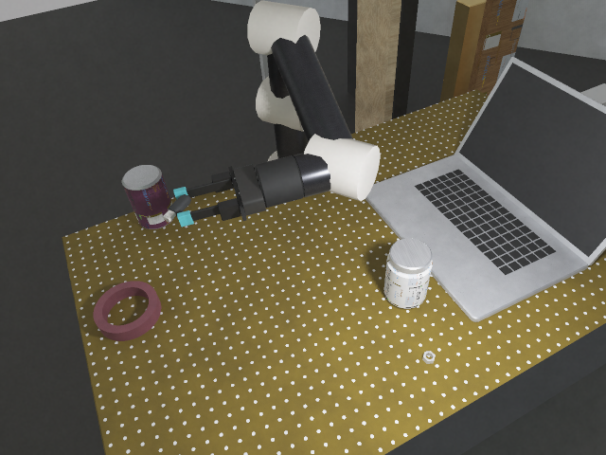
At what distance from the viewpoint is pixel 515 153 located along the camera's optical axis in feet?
2.973

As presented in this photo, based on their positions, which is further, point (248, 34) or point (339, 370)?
point (248, 34)

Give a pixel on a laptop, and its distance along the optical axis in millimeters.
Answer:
(509, 195), 916 millimeters

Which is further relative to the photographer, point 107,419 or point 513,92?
point 513,92

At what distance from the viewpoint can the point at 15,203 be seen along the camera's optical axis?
94.94 inches

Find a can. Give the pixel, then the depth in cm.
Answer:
(148, 195), 87.1 cm

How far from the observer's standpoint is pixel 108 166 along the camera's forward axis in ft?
8.489

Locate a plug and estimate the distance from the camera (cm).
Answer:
[177, 207], 70.5 cm

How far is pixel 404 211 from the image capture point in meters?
0.910

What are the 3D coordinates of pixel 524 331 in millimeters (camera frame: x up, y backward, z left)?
(-160, -726, -341)

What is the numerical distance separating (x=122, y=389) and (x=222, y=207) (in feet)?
1.013

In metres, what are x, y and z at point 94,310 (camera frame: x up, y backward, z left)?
(-0.136, -0.774, 0.343)

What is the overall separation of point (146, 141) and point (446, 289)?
2344 millimetres

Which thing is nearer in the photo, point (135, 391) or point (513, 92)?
point (135, 391)

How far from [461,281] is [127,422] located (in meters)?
0.558

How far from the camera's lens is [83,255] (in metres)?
0.897

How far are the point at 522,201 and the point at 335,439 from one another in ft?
1.854

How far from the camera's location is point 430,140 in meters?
1.088

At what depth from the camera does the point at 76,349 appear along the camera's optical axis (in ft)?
5.839

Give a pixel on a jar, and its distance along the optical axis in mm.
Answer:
[407,273], 704 mm

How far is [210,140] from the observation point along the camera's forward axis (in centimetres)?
270.2
